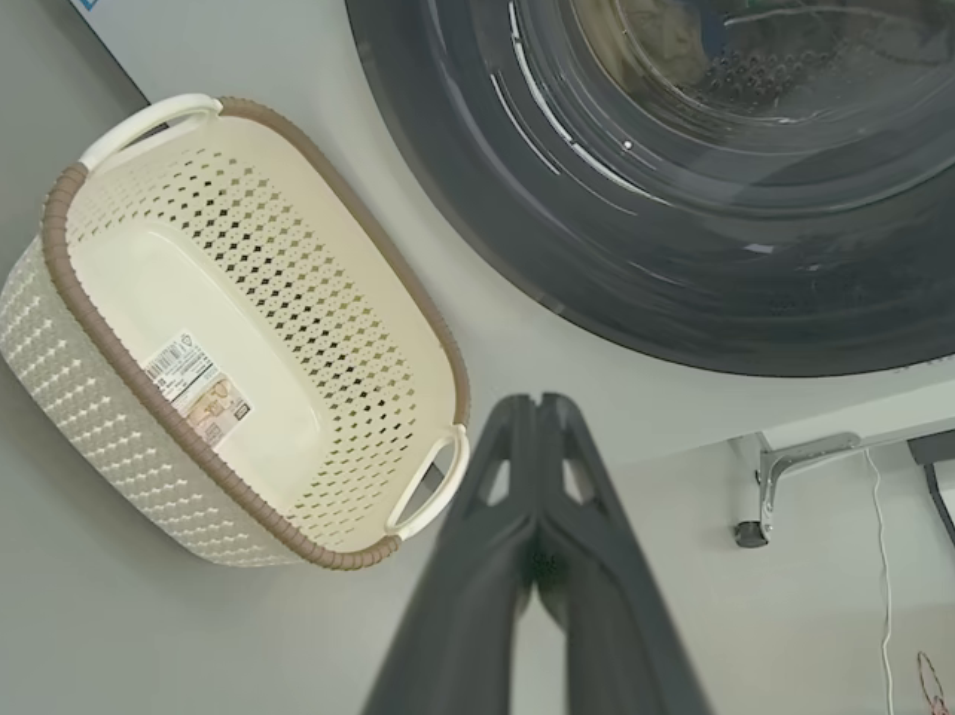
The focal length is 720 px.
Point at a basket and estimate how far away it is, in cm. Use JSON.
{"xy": [225, 339], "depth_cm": 57.1}
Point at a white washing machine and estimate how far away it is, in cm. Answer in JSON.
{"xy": [793, 83], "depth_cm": 43.5}
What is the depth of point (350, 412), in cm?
61.0
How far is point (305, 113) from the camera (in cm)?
52.2
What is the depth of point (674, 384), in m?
0.55
